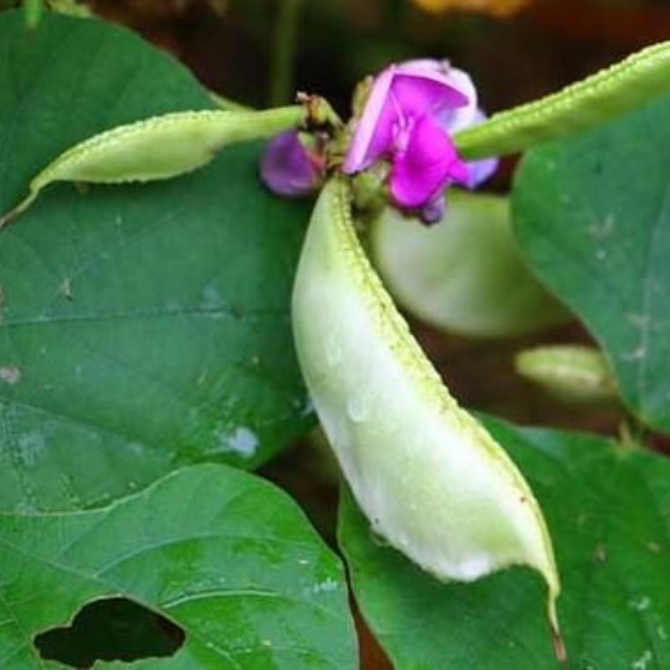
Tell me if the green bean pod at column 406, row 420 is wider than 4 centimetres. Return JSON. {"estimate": false}
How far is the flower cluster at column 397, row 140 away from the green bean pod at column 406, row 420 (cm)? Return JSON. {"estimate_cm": 5.6}
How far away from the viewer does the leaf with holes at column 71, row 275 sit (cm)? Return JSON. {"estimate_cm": 43.5}
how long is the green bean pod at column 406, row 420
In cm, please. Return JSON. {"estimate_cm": 7.6}
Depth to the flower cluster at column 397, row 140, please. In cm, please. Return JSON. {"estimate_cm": 42.9}
